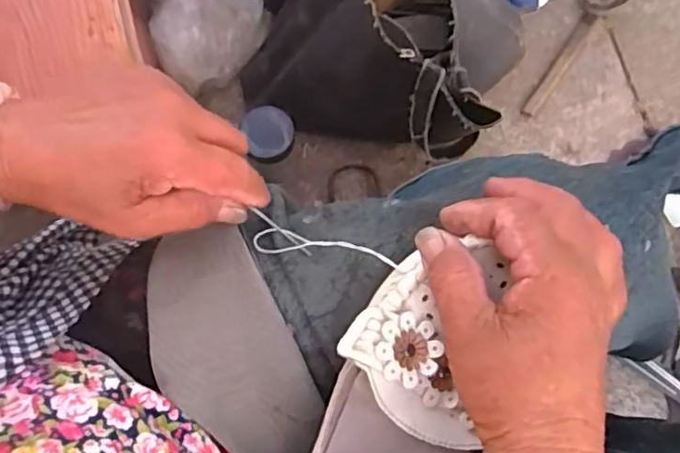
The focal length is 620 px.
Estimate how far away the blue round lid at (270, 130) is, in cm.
68.9
